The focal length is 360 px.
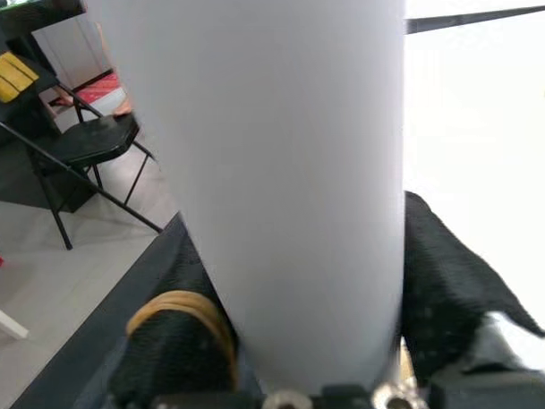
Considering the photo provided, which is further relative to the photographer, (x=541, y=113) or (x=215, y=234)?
(x=541, y=113)

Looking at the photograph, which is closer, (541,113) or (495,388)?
(495,388)

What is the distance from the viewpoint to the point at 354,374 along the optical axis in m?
0.065

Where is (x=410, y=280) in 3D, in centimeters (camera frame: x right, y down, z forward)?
(2.5, 1.4, 6.4)

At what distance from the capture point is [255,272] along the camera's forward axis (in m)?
0.055

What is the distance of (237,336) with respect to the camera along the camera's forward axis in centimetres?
6.6

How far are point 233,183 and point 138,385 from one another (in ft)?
0.135

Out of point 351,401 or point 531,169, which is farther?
point 531,169

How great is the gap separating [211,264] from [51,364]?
10.20 inches

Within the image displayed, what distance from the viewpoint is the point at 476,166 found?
1.005 feet

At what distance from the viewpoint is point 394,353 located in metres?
0.070

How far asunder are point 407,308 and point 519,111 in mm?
393

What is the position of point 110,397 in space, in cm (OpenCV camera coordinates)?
(-3.0, 3.6, 6.7)

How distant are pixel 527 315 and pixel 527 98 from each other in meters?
0.407

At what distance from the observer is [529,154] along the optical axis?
305 mm

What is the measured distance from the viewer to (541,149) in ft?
1.009

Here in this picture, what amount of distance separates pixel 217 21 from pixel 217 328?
47 millimetres

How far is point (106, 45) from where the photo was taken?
0.179ft

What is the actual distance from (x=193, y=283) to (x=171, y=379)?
1.8cm

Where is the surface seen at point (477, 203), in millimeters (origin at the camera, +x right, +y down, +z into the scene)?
(156, -1, 271)

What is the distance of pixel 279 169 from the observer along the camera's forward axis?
5.6 cm

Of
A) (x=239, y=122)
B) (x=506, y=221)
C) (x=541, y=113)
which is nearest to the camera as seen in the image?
(x=239, y=122)

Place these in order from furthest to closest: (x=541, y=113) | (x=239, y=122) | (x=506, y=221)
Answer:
(x=541, y=113), (x=506, y=221), (x=239, y=122)
